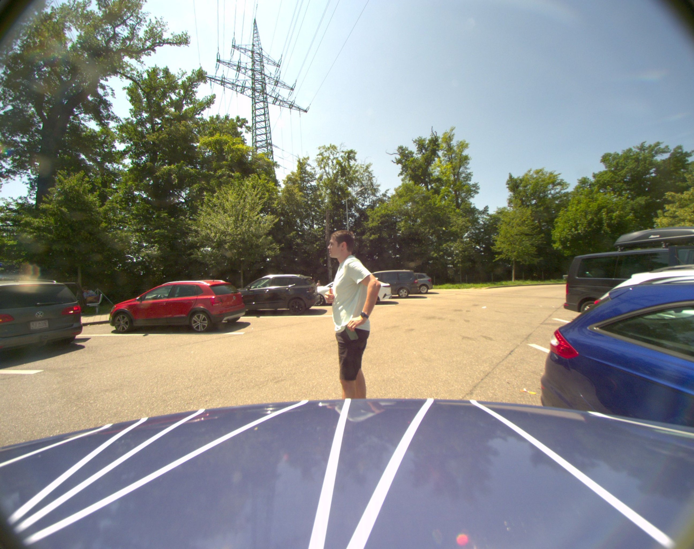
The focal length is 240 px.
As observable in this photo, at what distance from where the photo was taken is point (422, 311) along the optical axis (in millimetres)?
10110

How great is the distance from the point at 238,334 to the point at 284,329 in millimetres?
1314

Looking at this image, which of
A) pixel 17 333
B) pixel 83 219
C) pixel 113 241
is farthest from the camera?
pixel 113 241

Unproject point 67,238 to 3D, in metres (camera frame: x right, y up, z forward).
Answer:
(-12.90, 1.76, 11.18)

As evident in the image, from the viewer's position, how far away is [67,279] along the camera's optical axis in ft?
53.6

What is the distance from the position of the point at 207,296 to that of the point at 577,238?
3310 centimetres

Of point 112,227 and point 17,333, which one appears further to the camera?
point 112,227

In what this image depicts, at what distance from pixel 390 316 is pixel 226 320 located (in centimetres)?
556

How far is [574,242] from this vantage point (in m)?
25.2

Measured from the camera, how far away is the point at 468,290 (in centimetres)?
1949

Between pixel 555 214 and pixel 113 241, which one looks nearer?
pixel 113 241

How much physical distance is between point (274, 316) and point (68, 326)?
5676mm

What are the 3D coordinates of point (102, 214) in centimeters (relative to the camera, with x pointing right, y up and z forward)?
(-1236, 316, 1227)

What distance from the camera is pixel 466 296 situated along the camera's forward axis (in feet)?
51.8

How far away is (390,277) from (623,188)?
59991 mm

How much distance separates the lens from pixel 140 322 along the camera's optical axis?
700 cm

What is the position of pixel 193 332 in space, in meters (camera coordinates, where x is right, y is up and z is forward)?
(-4.33, -1.55, 6.81)

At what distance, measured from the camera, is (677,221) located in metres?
14.5

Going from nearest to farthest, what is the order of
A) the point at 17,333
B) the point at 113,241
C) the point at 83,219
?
1. the point at 17,333
2. the point at 83,219
3. the point at 113,241

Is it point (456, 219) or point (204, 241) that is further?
point (456, 219)

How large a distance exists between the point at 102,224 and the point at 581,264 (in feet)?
64.1

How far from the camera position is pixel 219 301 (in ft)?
23.1

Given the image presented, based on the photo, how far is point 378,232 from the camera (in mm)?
26901
